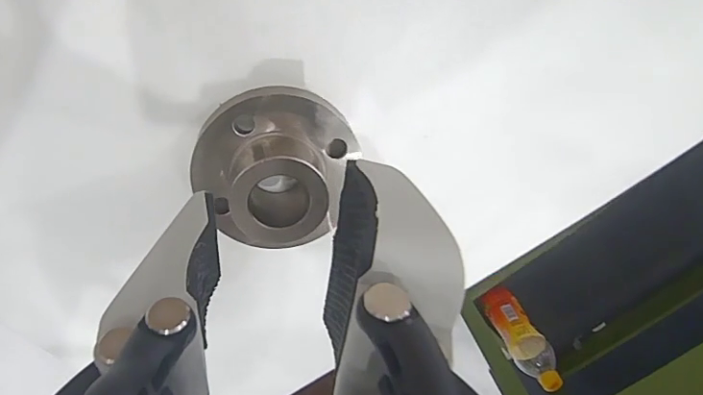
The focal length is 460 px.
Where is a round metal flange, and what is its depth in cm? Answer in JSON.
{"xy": [271, 183], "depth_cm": 13.9}
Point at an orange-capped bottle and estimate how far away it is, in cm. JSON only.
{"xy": [521, 330], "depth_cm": 82.3}
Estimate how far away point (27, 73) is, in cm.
14.0
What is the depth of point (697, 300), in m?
0.877
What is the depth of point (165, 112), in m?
0.148
